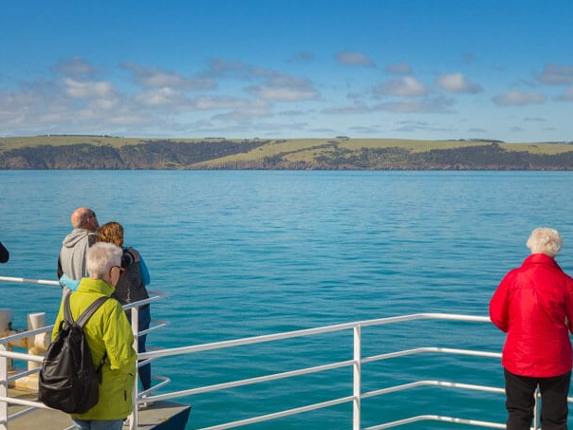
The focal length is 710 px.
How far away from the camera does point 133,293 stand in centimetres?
644

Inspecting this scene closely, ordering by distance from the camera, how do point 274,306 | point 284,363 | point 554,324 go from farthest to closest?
point 274,306
point 284,363
point 554,324

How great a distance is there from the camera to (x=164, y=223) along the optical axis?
178ft

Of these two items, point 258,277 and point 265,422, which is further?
point 258,277

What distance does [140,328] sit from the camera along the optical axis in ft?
21.7

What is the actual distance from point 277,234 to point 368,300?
23993 mm

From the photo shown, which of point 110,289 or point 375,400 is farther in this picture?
point 375,400

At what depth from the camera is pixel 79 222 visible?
21.1 feet

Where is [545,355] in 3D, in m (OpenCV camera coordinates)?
(1.79, 0.97, 5.02)

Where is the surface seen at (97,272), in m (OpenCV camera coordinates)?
(-1.11, 0.34, 4.16)

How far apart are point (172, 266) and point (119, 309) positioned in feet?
94.1

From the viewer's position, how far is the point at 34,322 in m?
7.79

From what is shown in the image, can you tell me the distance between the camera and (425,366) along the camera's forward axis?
15.1 meters

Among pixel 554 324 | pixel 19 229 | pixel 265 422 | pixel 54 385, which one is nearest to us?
pixel 54 385

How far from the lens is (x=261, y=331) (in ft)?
61.7

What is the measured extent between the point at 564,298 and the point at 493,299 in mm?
486

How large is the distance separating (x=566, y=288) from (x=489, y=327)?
46.4ft

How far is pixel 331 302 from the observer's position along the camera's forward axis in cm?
2373

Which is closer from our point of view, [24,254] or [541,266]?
[541,266]

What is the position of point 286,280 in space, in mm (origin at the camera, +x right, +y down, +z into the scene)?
(15, 2623, 28588)

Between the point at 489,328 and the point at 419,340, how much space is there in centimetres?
269

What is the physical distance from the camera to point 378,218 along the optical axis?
62041mm

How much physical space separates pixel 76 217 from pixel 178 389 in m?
7.45
